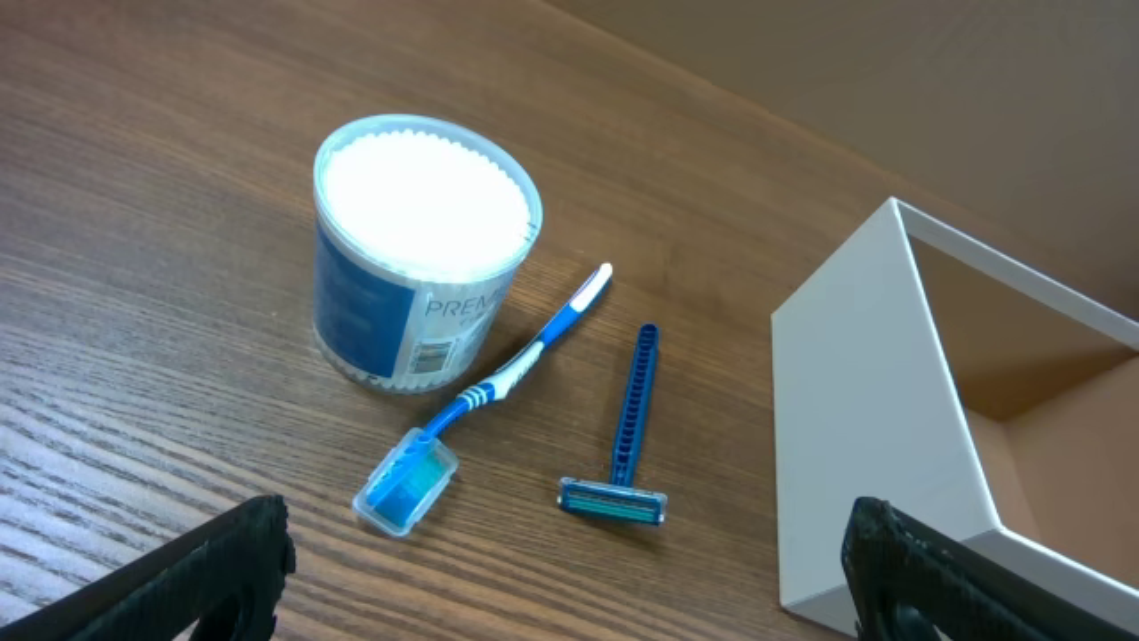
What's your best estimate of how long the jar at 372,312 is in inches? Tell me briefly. About 4.3in, I think.
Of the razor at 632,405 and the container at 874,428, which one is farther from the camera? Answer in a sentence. That's the razor.
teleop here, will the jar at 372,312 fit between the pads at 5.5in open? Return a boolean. True
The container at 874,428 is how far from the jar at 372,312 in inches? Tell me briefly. Roughly 8.1in in a straight line.
